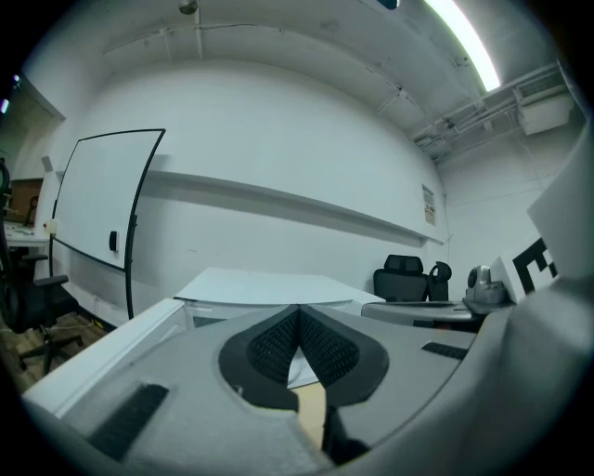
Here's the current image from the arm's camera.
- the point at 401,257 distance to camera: 103.9 cm
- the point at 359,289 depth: 114.7 cm
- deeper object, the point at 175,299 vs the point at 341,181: the point at 341,181
